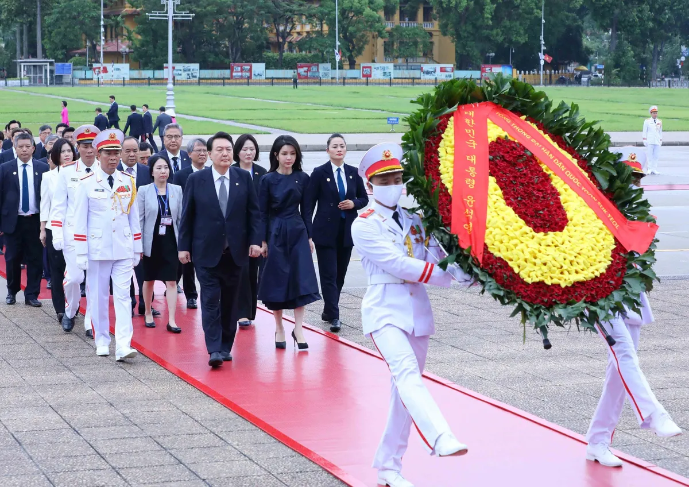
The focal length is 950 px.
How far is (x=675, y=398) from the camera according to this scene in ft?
23.7

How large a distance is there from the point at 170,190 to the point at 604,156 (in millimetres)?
5337

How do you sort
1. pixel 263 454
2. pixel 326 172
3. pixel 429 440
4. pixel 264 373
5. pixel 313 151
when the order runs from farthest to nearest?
1. pixel 313 151
2. pixel 326 172
3. pixel 264 373
4. pixel 263 454
5. pixel 429 440

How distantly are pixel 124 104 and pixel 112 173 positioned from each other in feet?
154

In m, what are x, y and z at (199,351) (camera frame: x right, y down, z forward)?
(-1.34, 1.00, 8.80)

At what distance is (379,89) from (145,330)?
67.3m

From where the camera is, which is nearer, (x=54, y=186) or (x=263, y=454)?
(x=263, y=454)

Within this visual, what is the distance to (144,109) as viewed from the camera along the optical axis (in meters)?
34.1

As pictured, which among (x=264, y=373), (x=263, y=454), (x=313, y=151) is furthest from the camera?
(x=313, y=151)

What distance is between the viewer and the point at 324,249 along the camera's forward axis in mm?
9664

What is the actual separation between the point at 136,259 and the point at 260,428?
274 centimetres

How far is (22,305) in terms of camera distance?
35.6ft

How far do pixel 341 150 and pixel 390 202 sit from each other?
405 cm

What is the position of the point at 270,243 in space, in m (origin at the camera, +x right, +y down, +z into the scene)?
(-0.69, 0.00, 8.84)

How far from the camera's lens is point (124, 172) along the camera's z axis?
9562 mm

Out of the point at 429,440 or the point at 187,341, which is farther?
the point at 187,341

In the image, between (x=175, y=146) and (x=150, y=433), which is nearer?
(x=150, y=433)

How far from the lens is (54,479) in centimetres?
546

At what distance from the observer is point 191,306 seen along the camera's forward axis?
10773 millimetres

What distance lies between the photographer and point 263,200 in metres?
8.82

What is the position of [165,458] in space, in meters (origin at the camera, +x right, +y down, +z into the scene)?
(-1.11, 1.33, 5.88)

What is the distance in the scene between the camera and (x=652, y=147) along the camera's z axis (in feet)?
89.4

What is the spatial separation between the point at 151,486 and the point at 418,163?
7.77 ft
